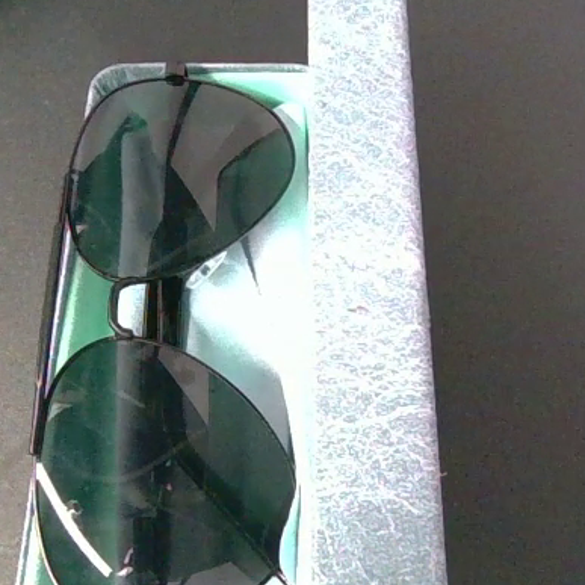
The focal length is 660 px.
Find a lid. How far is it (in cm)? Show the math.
Position in the image: (375, 325)
Edge pixels: (311, 312), (427, 308)
Size in pixels = √((427 - 311)² + (312 - 308)²) = 116 px
True size ≈ 1.6 cm
Distance = focal length · true size / size in pixels = 660 · 1.6 / 116 = 9.1 cm
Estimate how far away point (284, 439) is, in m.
0.152
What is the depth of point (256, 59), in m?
0.206
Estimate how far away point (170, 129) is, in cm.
16.5
